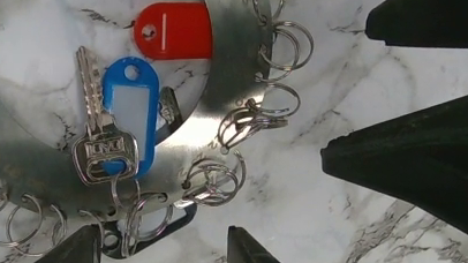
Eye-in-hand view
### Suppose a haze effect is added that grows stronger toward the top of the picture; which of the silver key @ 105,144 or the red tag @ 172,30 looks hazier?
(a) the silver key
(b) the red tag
b

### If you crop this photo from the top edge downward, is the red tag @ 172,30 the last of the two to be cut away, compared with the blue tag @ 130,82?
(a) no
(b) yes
a

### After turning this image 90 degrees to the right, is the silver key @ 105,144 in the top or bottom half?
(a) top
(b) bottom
a

